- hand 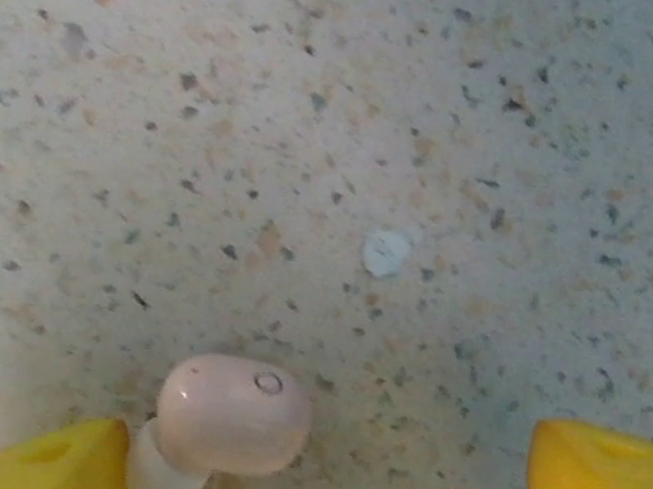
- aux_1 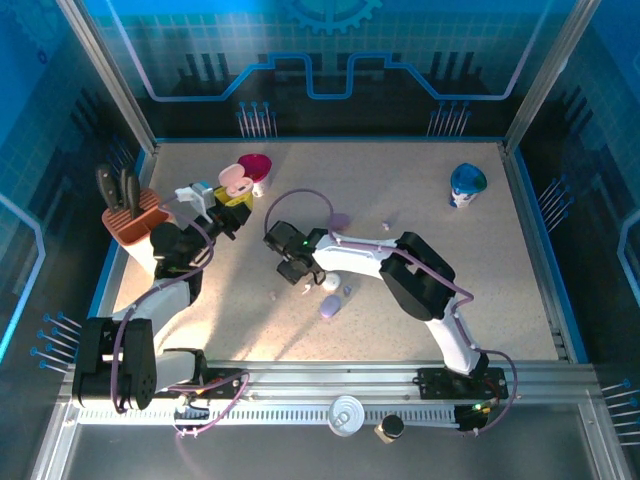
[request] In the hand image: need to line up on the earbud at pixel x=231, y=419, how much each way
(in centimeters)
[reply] 1.4 centimeters left, 0.9 centimeters up
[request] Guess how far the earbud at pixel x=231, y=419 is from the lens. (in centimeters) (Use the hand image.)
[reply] 8.7 centimeters
